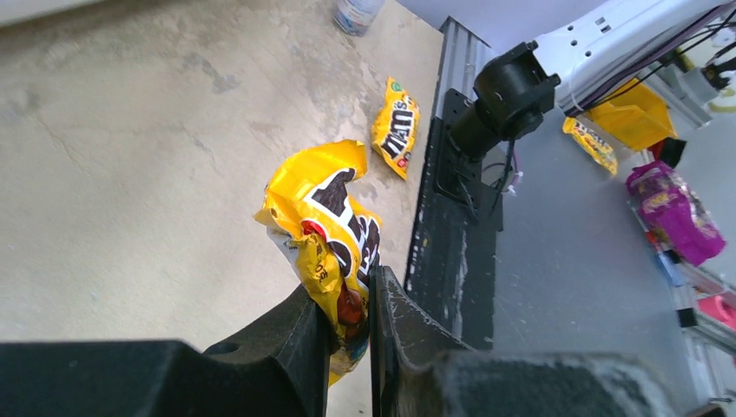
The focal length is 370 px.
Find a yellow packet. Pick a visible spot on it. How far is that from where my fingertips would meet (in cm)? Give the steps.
Where the fingertips would meet: pixel (353, 275), depth: about 14.8 cm
Yellow packet: pixel (394, 128), depth: about 44.2 cm
Forward = object depth - fingertip depth = 44.2 - 14.8 = 29.4 cm
Right of the fingertips: about 3.2 cm
Down from the fingertips: about -12.4 cm
Straight-line distance = sqrt(forward^2 + right^2 + down^2) = sqrt(29.4^2 + 3.2^2 + (-12.4)^2) = 32.1 cm
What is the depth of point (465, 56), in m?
0.65
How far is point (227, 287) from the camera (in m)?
0.30
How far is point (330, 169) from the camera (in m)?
0.11
